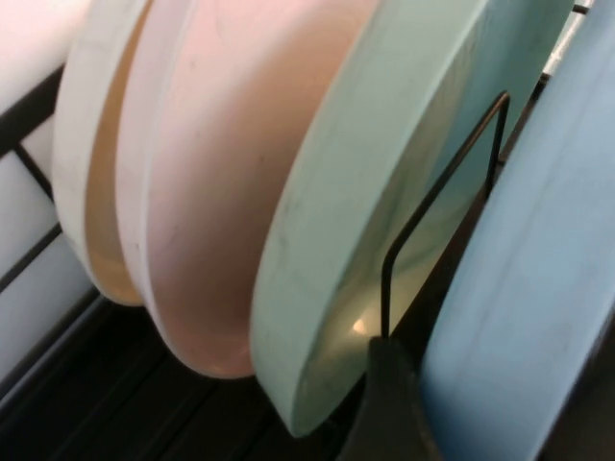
The distance between the camera and the spot at pixel [141, 432] comes out to 0.239 meters.
Relative to the camera, the spot at pixel [89, 427] sits at a depth of 0.240 meters.
The distance from the camera to the spot at pixel [217, 438] is 0.237 meters.
The distance between the lens and the spot at pixel [212, 410] is 0.244 meters.
Between the spot at pixel [392, 402] and the spot at pixel [86, 360], the object deeper in the scene is the spot at pixel [86, 360].
The spot at pixel [386, 354] sits 0.106 meters from the camera.
Taking depth into account, the spot at pixel [86, 360] and the spot at pixel [392, 402] are 0.205 meters apart.
